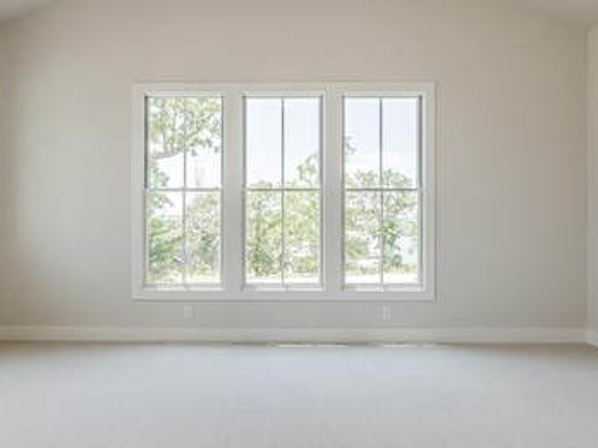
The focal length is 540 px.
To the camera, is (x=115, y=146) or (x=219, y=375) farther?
(x=115, y=146)

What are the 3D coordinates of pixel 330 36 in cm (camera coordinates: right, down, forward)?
(29, -179, 527)

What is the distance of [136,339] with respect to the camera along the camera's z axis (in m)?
5.15

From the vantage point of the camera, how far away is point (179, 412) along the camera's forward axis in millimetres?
3201

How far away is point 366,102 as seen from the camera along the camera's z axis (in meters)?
5.36

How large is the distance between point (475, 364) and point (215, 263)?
2.54 metres

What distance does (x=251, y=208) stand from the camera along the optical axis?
5.32 meters

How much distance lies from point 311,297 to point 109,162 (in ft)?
7.75

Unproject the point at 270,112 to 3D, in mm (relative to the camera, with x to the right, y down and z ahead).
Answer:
(-289, -1093, 5358)

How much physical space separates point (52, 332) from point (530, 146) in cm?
492

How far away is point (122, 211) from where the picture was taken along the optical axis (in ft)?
17.0

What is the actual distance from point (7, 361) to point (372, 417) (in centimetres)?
309

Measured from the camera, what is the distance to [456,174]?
5275 millimetres

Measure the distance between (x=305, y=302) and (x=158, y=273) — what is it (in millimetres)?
1466

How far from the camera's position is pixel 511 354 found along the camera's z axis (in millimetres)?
4802

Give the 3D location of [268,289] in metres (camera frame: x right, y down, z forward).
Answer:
(-0.30, 0.64, 5.26)

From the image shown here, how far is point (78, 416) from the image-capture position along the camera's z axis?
10.2ft

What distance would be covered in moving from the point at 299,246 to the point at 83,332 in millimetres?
2256

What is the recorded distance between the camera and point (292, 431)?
2.91m

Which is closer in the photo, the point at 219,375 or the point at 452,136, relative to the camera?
the point at 219,375
